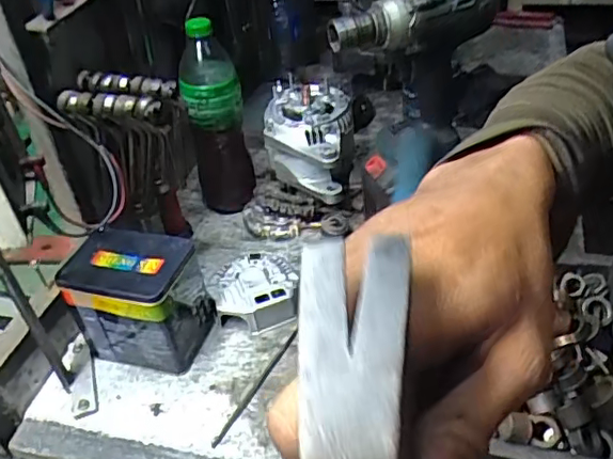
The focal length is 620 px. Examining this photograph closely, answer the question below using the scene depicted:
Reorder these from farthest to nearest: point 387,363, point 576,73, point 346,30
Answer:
1. point 346,30
2. point 576,73
3. point 387,363

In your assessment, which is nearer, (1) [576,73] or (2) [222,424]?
(1) [576,73]

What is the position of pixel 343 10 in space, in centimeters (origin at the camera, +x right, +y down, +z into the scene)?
(6.7, -39.8, 112.2)

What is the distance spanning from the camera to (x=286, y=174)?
86.0 cm

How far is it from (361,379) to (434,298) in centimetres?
3.7

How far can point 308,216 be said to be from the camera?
0.856 meters

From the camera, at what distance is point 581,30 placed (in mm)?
1298

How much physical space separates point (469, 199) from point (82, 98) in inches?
20.80

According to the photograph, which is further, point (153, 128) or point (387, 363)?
point (153, 128)

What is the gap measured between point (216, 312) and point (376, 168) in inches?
9.95

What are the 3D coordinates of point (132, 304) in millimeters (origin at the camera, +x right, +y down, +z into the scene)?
(-174, 76, 620)

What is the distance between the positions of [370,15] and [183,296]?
0.375 meters

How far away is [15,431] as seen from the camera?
2.195 feet

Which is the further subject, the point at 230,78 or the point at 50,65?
the point at 230,78

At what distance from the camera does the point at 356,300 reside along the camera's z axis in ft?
0.571

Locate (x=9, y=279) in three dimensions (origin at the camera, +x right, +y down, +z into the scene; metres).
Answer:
(-0.274, 0.046, 0.570)

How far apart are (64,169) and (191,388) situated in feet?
0.937

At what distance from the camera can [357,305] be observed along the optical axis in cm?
17.3

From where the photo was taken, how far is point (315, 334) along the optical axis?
0.171 metres

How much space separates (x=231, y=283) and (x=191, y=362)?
107 mm

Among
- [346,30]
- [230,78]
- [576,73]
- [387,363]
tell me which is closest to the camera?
[387,363]

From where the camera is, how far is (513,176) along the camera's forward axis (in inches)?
9.23

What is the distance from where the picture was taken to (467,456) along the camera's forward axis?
0.184 metres
